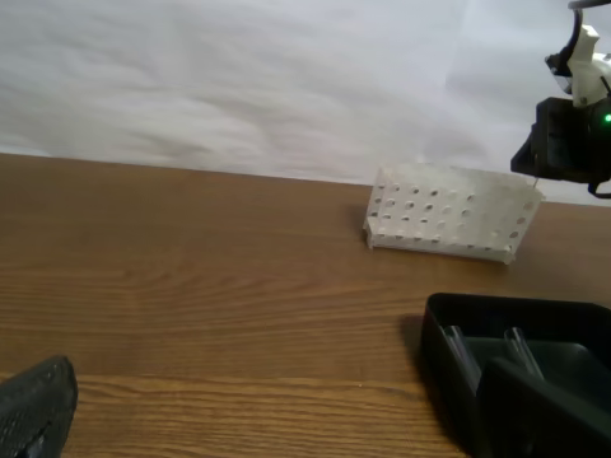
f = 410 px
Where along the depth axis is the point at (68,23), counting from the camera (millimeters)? Roughly 505 mm
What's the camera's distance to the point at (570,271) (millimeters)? Roughly 529 mm
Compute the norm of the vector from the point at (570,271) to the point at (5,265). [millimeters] Roughly 630 mm
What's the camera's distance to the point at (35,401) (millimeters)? Roughly 78 mm
